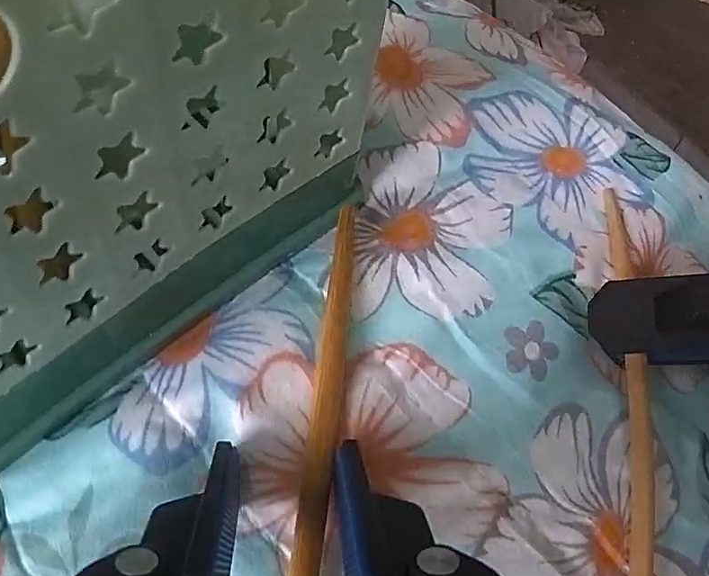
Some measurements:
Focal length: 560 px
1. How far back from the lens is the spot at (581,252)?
~17.2 cm
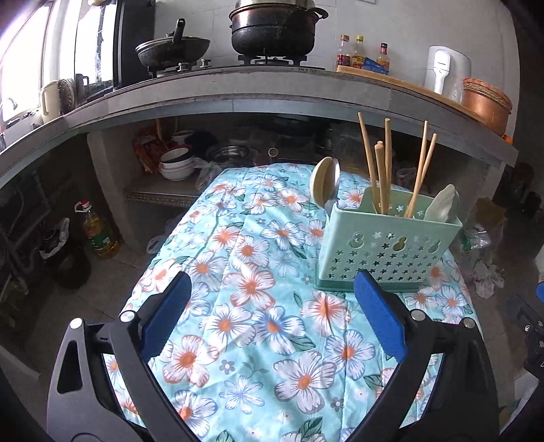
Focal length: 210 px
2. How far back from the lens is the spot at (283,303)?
~26.0 cm
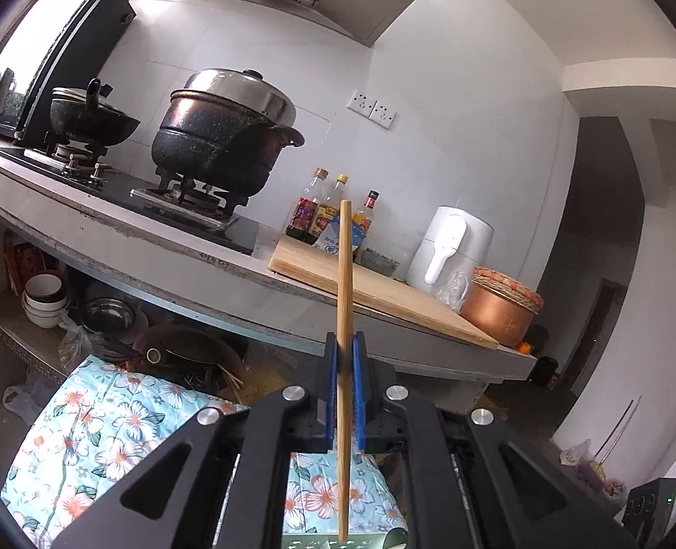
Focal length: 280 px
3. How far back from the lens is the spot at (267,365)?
~60.6 cm
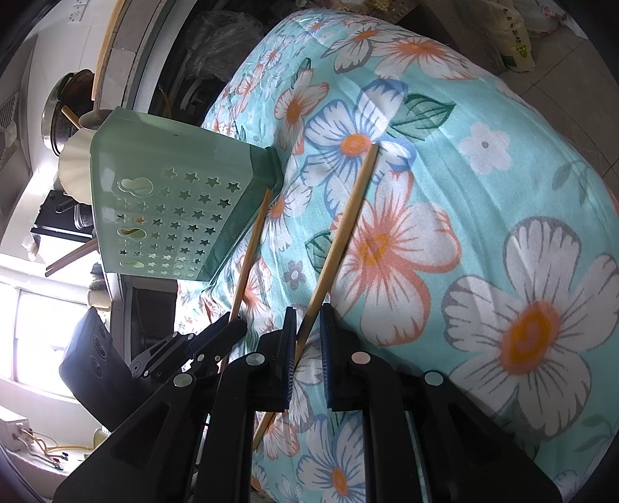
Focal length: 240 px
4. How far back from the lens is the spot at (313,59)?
~13.7 cm
